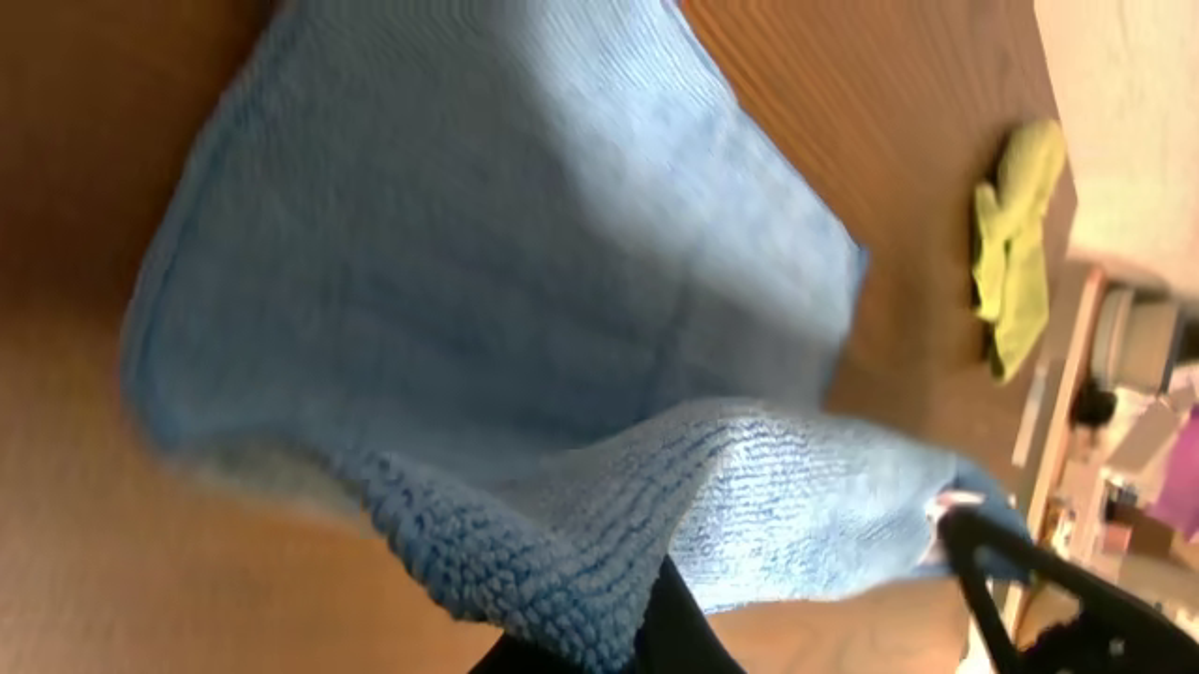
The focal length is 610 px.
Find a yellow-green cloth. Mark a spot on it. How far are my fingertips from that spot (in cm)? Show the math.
Where the fingertips would meet: at (598, 553), depth ≈ 9.5 cm
Yellow-green cloth: at (1014, 199), depth ≈ 48.4 cm
Forward = object depth - fingertip depth = 48.4 - 9.5 = 38.9 cm
Right of the fingertips ≈ 33.0 cm
Down from the fingertips ≈ -14.6 cm
Straight-line distance = sqrt(forward^2 + right^2 + down^2) = sqrt(38.9^2 + 33.0^2 + (-14.6)^2) = 53.1 cm
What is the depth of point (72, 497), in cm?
11.6
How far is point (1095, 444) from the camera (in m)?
1.11
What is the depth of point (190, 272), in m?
0.12
